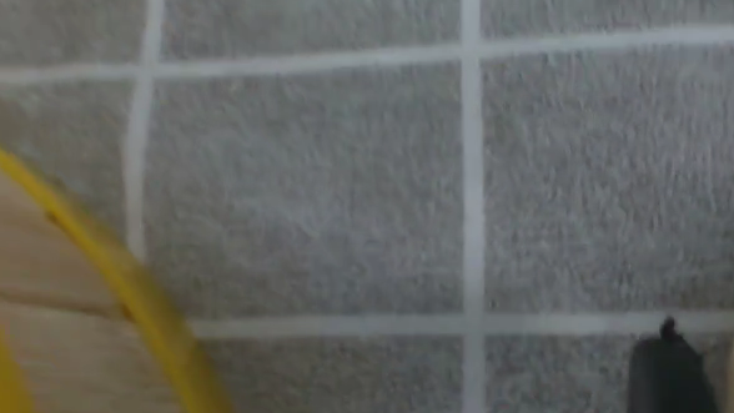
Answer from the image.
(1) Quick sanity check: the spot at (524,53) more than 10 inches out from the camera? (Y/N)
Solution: N.
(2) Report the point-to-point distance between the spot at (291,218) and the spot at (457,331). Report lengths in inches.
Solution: Approximately 1 inch.
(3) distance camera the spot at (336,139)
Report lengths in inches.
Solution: Approximately 6 inches.
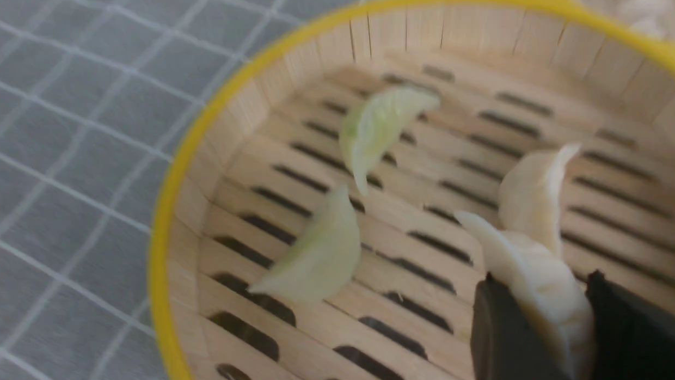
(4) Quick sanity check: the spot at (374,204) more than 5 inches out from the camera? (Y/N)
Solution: Y.
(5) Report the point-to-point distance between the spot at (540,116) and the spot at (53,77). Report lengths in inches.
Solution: Approximately 11 inches.
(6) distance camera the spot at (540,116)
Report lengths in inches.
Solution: Approximately 9 inches.
